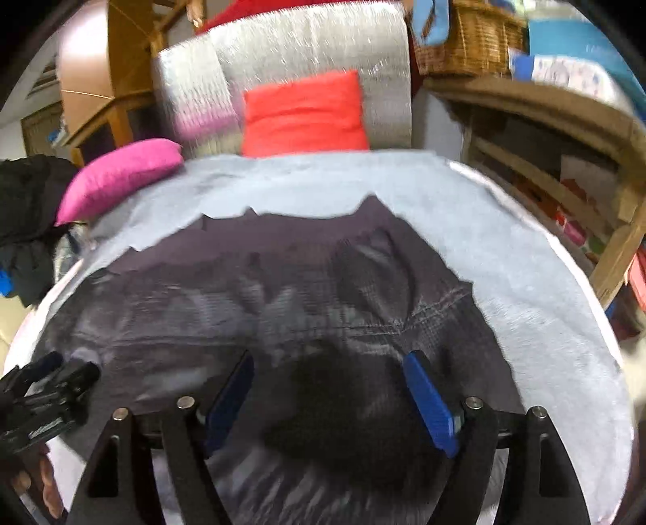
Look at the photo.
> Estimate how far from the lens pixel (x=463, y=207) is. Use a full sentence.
Pixel (x=463, y=207) appears at a camera distance of 28.8 centimeters.
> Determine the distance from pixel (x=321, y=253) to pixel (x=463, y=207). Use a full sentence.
The actual distance between pixel (x=321, y=253) and pixel (x=463, y=207) is close to 22.2 centimeters.
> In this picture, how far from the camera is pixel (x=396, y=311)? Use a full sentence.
The camera depth at pixel (x=396, y=311) is 15.0 centimeters.
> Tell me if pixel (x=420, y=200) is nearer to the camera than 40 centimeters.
yes
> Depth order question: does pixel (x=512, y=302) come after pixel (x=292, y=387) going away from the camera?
yes
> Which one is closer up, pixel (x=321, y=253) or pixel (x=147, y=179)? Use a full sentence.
Checking pixel (x=321, y=253) against pixel (x=147, y=179), the one with less depth is pixel (x=321, y=253).
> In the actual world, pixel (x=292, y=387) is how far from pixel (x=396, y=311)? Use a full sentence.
Measured point to point, pixel (x=292, y=387) and pixel (x=396, y=311) are 7.7 centimeters apart.
